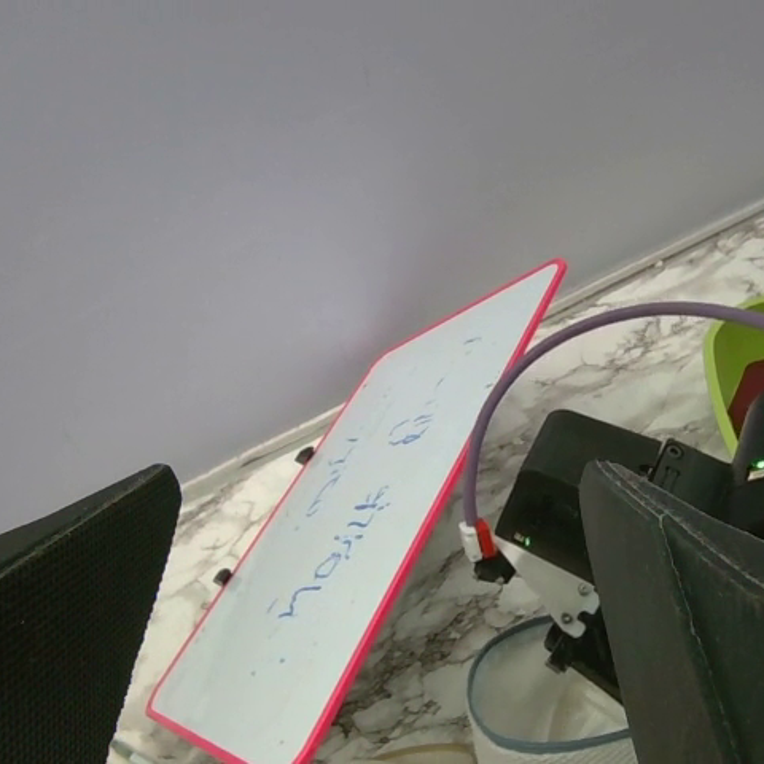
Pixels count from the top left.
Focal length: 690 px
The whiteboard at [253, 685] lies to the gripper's left.
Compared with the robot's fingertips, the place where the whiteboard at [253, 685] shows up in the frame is lower.
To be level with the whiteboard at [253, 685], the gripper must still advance 55 millimetres.
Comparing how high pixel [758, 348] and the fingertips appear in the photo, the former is higher.
